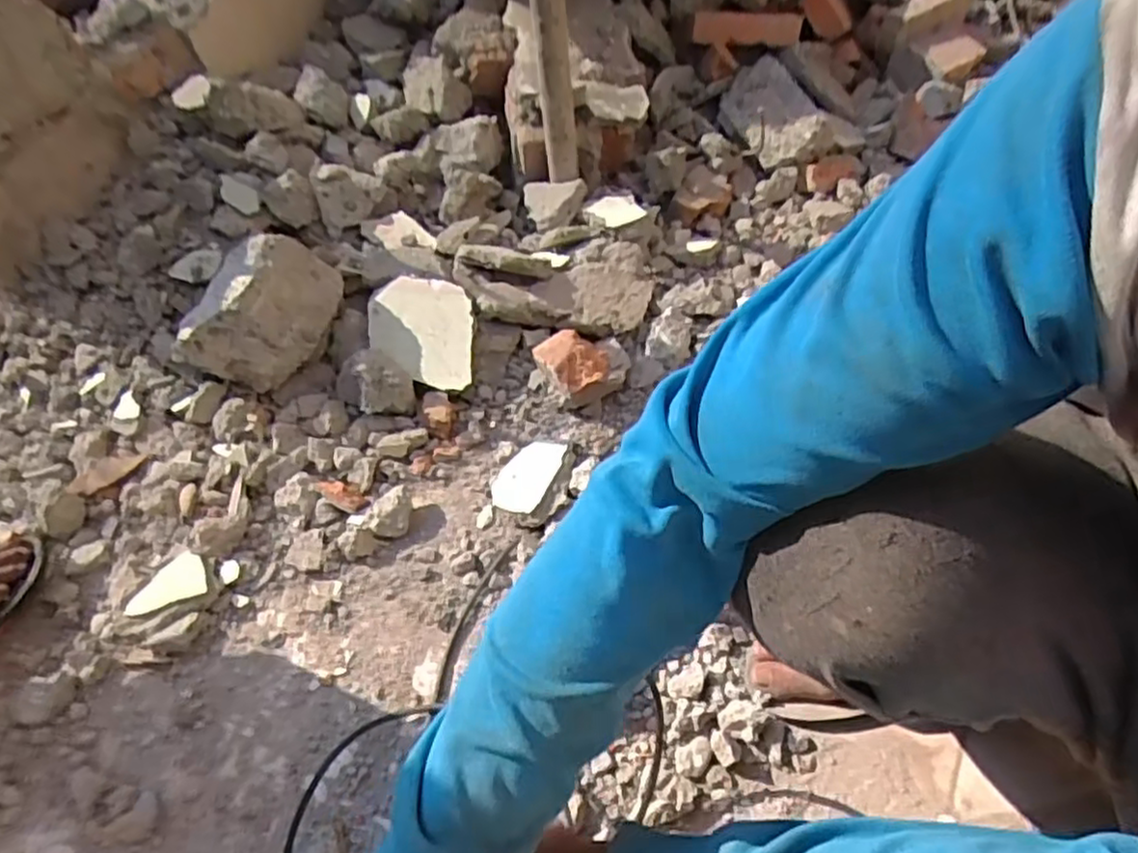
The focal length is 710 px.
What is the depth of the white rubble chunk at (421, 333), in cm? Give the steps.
Edges: (432, 278), (432, 387)
True size ≈ 13.4 cm
Size in pixels = 387 - 278 = 109 px
Distance = focal length · true size / size in pixels = 710 · 13.4 / 109 = 87.3 cm
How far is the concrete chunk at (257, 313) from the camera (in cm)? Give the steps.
Edges: (307, 248), (218, 377)
True size ≈ 19.0 cm
Size in pixels = √((307 - 218)² + (377 - 248)²) = 157 px
Distance = focal length · true size / size in pixels = 710 · 19.0 / 157 = 85.9 cm
